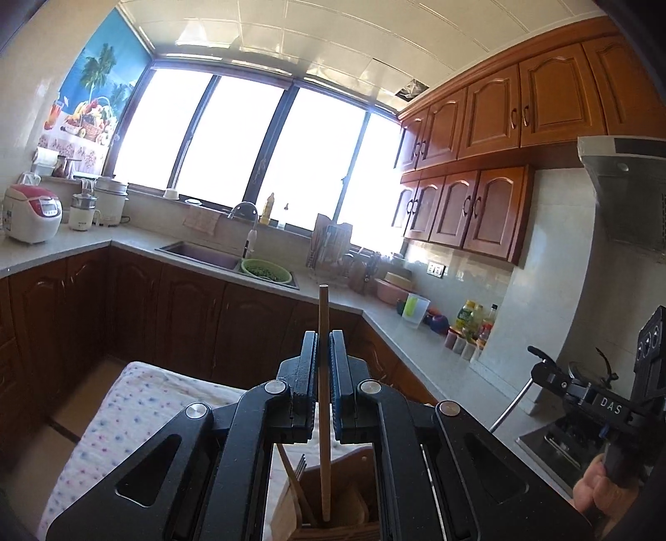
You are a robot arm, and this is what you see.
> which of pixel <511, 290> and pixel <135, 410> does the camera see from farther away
Pixel <511, 290>
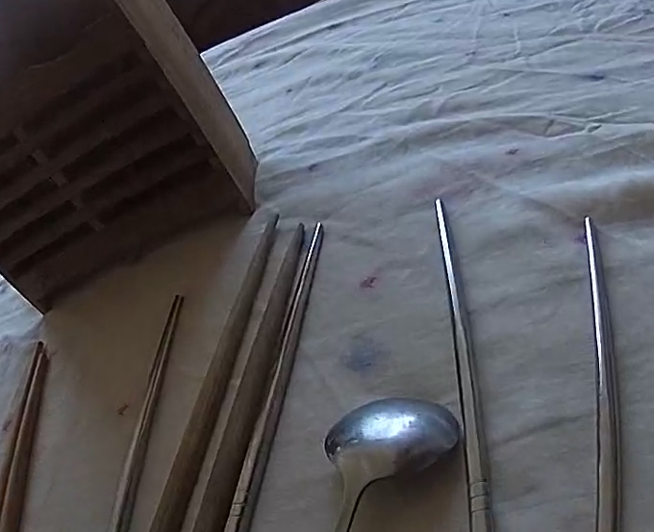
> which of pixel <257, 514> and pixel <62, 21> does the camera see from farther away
Pixel <62, 21>
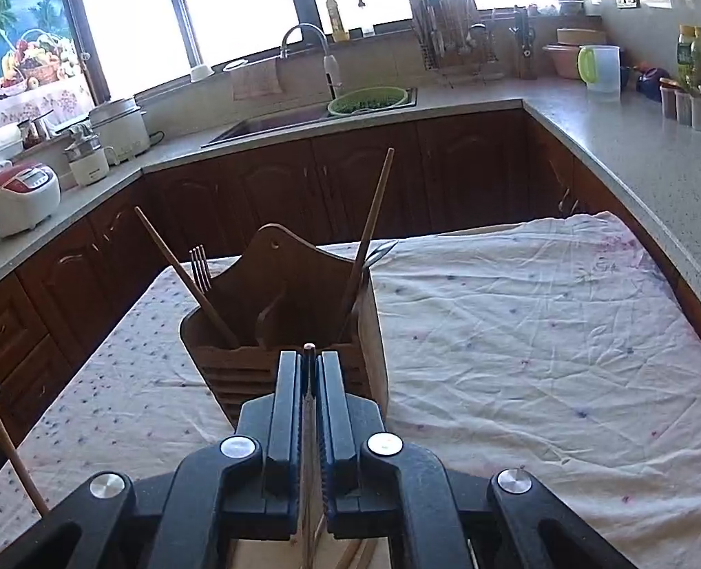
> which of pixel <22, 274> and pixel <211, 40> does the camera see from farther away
Pixel <211, 40>
